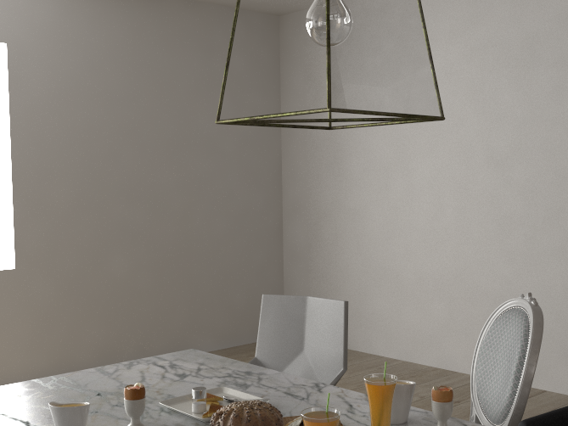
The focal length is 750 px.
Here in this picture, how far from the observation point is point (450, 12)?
442 cm

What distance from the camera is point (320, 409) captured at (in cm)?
136

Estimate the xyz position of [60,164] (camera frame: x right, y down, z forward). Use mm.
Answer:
(-1307, -285, 4472)

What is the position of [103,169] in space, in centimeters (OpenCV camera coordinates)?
(-110, -27, 465)

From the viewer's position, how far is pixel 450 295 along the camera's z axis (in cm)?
450

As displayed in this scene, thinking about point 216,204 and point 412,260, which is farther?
point 216,204

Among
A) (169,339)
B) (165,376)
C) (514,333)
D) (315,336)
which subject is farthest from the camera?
(169,339)

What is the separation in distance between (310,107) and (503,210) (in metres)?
1.73

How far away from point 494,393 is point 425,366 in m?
2.60

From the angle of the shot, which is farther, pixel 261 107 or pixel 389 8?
pixel 261 107

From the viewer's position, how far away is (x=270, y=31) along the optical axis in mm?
5508

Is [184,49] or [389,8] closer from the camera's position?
[389,8]

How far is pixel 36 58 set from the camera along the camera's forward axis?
4.37 m

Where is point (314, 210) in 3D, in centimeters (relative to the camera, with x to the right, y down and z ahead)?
(22, -2, 536)

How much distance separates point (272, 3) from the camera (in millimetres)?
5177

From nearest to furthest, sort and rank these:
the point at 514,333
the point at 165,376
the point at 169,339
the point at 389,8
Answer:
the point at 389,8 < the point at 514,333 < the point at 165,376 < the point at 169,339

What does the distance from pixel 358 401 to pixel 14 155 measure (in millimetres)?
3014

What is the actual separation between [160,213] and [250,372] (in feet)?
9.15

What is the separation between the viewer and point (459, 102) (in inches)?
173

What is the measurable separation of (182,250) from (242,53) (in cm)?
146

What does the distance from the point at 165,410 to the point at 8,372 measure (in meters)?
2.72

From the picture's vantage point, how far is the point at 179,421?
5.97 ft

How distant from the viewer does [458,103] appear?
14.4 feet
